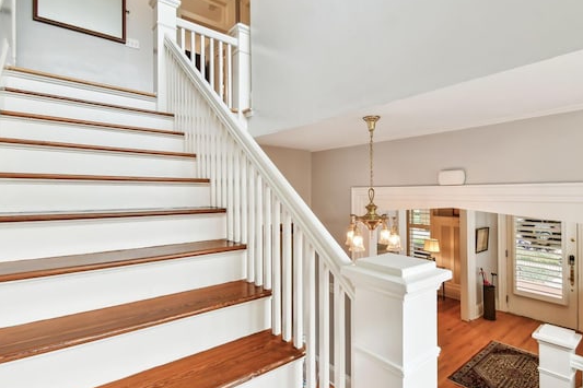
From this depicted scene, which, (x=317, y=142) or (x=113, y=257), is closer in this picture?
(x=113, y=257)

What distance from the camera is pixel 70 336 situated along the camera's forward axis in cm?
108

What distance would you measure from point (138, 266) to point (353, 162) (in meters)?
2.54

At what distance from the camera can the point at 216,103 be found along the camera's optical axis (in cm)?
185

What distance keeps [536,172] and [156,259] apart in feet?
7.88

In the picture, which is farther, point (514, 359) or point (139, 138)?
point (514, 359)

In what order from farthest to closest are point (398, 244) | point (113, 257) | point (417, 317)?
1. point (398, 244)
2. point (113, 257)
3. point (417, 317)

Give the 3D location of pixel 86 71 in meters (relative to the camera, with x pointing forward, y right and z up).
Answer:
(3.61, -2.22, 1.34)

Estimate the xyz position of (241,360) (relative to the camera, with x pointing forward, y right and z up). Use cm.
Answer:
(124, -19, -65)

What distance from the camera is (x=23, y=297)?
118cm

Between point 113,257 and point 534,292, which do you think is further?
point 534,292

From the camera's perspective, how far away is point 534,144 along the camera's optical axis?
2063 mm

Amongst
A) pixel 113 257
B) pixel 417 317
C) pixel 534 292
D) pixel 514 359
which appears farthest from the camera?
pixel 534 292

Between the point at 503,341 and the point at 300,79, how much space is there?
185 inches

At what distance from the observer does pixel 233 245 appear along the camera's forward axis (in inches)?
65.4

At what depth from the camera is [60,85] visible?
8.01ft

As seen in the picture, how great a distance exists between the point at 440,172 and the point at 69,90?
2.98 metres

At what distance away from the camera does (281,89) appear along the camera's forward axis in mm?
2497

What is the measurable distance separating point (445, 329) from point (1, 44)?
234 inches

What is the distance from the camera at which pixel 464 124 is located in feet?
7.51

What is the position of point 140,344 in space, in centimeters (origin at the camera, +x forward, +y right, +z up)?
(118, -54, -54)

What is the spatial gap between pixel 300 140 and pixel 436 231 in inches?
172

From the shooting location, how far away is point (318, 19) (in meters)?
2.13
